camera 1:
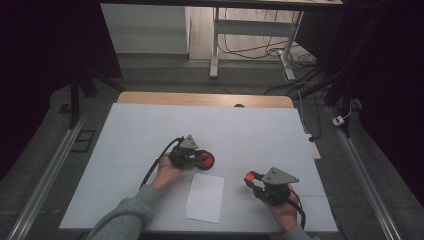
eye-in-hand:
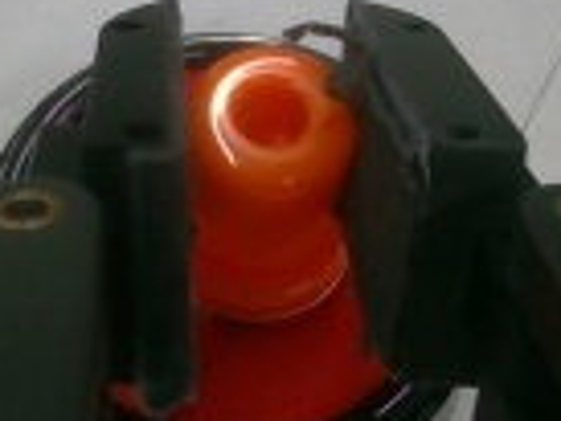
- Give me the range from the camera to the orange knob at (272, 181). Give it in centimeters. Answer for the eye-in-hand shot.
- about 9.8 centimeters
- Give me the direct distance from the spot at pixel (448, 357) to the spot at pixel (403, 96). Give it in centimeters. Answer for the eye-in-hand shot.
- about 2.5 centimeters
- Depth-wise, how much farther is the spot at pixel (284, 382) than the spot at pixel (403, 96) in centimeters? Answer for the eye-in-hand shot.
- about 2.5 centimeters
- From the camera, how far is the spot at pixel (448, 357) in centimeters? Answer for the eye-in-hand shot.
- about 8.6 centimeters
